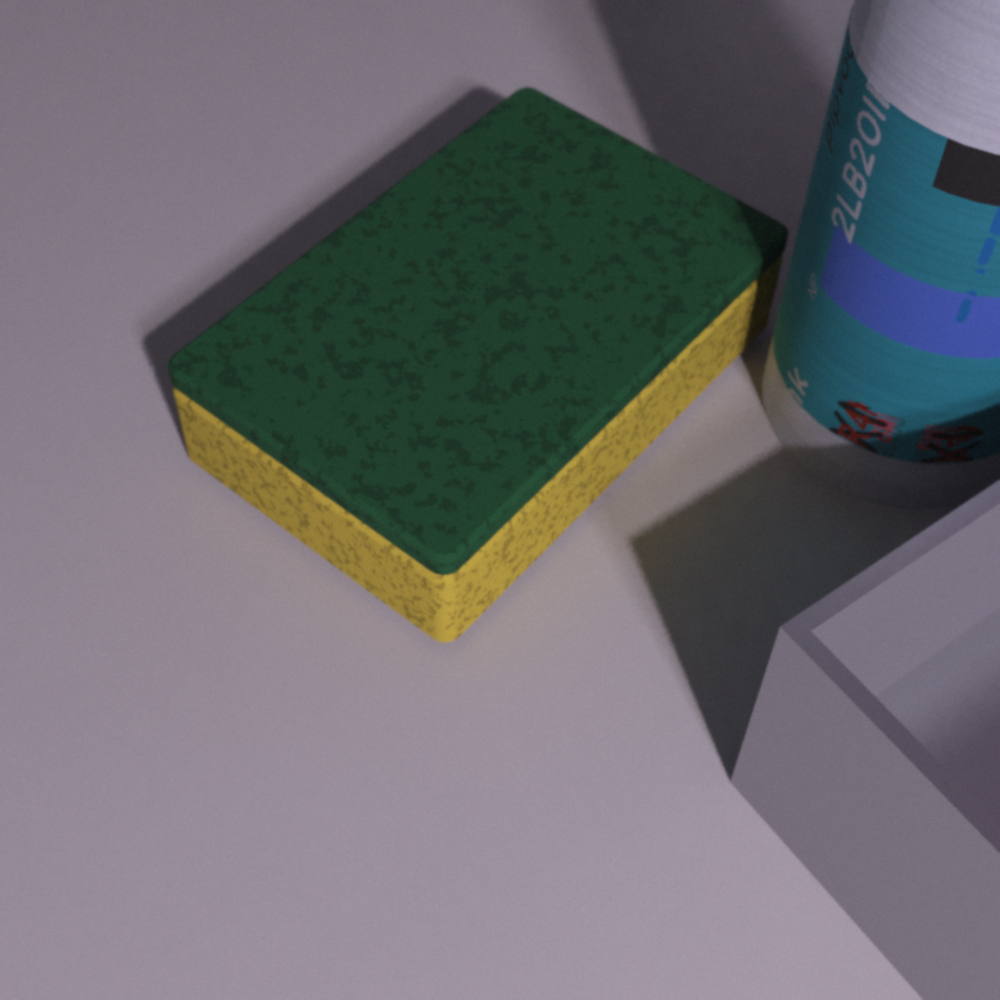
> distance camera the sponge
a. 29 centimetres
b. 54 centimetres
a.
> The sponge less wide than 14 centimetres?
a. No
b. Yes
b.
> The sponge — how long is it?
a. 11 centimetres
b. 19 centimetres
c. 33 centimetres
a.
